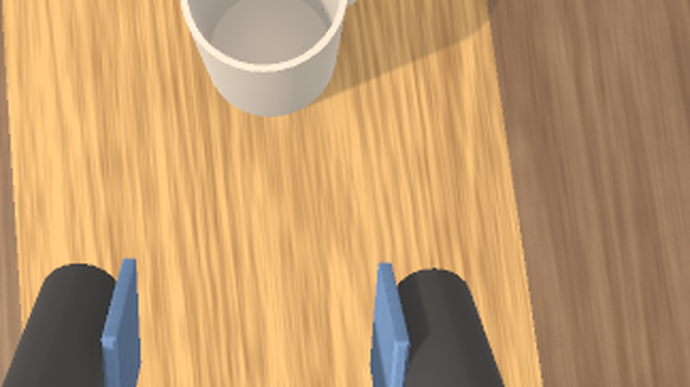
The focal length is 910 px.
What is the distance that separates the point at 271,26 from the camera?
50.1cm

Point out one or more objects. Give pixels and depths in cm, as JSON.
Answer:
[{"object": "mug", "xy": [273, 5], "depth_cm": 50.2}]

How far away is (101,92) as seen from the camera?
0.496 m

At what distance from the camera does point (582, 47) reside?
513mm

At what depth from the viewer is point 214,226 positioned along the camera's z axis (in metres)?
0.494

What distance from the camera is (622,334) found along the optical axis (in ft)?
1.643

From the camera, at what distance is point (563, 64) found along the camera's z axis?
51.2 cm

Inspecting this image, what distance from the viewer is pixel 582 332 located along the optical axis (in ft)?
1.639
